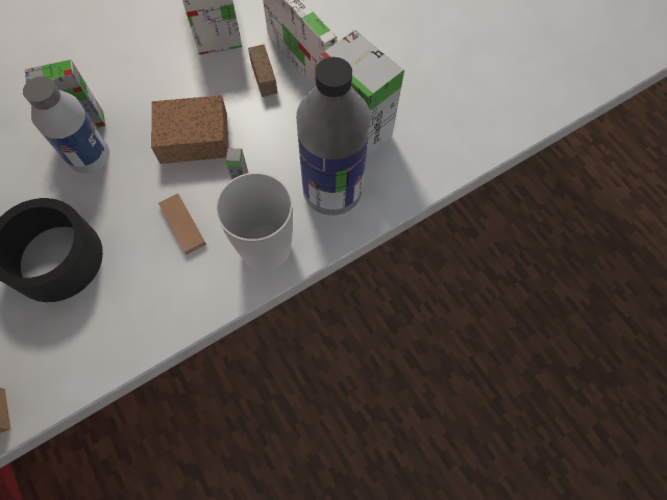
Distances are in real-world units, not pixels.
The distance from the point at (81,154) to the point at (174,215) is 11.9 cm.
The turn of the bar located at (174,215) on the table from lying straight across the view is 59 degrees.
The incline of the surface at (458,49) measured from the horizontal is 0 degrees.
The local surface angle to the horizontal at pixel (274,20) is 90 degrees.
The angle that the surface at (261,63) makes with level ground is 0 degrees.
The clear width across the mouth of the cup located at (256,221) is 6.7 cm.
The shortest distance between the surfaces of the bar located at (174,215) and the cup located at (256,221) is 3.6 cm.
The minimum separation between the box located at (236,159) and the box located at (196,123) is 2.2 cm.
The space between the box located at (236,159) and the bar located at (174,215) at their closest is 5.8 cm.
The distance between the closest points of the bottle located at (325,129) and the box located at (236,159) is 6.3 cm.
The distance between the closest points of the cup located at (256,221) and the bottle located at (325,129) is 3.4 cm.
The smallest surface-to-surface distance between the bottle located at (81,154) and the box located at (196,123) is 5.8 cm.
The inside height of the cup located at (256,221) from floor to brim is 9.7 cm.
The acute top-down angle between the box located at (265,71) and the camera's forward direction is 18 degrees.
